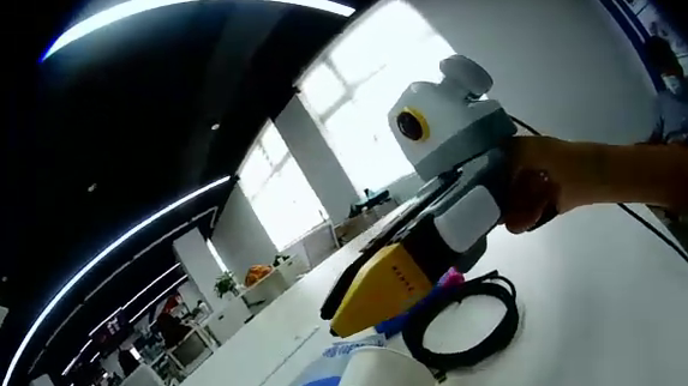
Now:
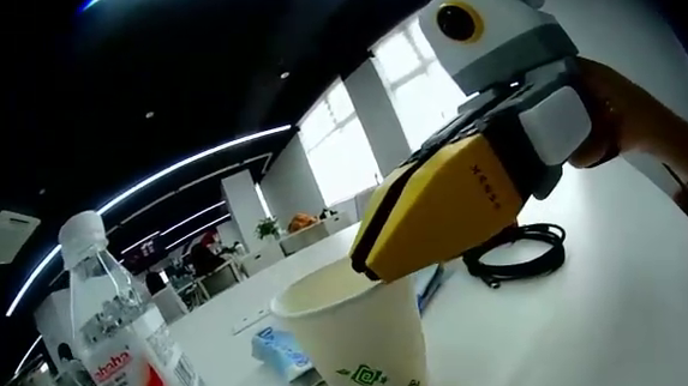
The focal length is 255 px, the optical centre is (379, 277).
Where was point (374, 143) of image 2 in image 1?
[313, 180]
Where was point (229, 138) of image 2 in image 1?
[174, 198]
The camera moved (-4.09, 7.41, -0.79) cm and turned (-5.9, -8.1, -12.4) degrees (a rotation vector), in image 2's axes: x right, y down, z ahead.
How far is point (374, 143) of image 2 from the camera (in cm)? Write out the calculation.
Same point in image 1: (313, 180)
Lens distortion: too large to triangulate
Depth by eye ~ 329.5 cm
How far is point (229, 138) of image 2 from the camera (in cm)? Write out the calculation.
Same point in image 1: (174, 198)
Lens distortion: too large to triangulate
Depth by eye ~ 348.9 cm
